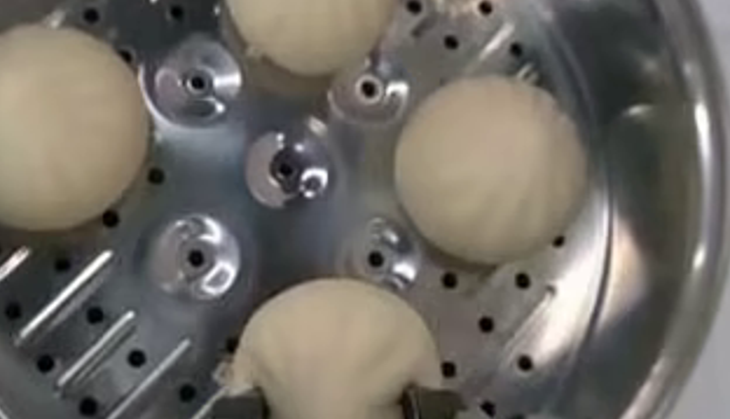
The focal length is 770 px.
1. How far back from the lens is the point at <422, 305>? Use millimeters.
The camera is 309 mm from the point at <422, 305>.
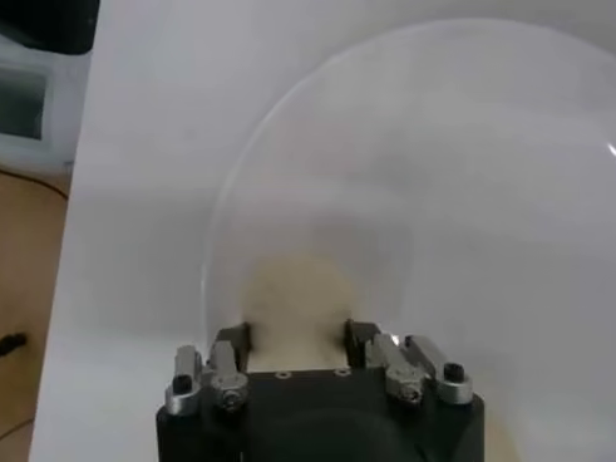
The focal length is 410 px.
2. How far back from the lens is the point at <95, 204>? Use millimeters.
The camera is 245 mm from the point at <95, 204>.
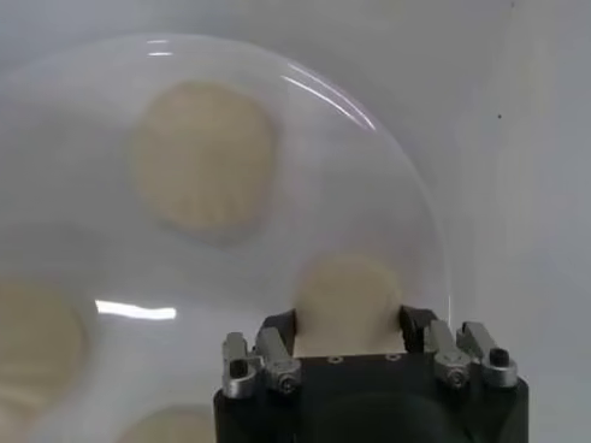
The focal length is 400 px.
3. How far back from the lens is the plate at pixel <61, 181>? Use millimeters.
The camera is 229 mm from the plate at pixel <61, 181>.
